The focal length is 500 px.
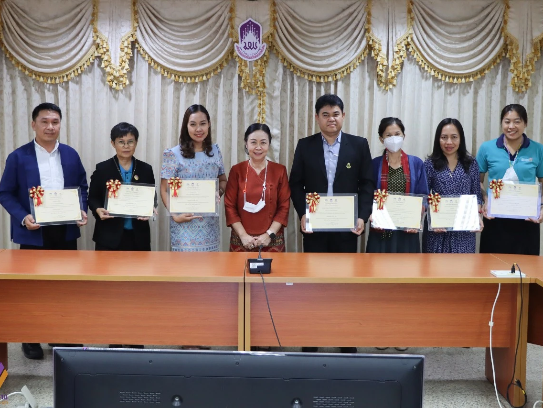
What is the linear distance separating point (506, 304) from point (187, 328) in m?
1.55

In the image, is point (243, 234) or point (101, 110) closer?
point (243, 234)

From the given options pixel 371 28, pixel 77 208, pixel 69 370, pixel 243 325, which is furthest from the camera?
pixel 371 28

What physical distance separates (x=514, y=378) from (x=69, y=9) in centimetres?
392

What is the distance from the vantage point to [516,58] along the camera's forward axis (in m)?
3.80

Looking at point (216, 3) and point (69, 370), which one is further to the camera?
point (216, 3)

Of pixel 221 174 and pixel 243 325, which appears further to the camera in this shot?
pixel 221 174

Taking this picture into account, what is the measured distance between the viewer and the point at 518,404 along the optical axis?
2458 millimetres

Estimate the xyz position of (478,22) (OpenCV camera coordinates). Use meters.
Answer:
(1.62, -1.41, 3.89)

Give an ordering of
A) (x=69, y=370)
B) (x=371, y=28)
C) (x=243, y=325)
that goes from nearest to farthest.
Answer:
(x=69, y=370), (x=243, y=325), (x=371, y=28)

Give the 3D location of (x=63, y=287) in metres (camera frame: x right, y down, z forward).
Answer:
(-0.99, 0.40, 2.37)

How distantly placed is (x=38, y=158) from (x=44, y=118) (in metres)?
0.25

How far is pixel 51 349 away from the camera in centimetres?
311

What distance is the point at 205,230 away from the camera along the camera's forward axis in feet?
10.6

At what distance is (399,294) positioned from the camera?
2.38 meters

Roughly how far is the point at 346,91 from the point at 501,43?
1232mm

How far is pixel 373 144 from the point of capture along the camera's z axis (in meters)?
4.04

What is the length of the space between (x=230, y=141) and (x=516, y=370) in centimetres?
260

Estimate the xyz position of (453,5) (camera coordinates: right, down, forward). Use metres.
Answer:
(1.42, -1.55, 3.88)

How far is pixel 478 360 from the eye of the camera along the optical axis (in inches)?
121

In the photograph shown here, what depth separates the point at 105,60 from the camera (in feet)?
12.6

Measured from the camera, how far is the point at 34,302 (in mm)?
2376

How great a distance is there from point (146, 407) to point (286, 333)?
1.60 m
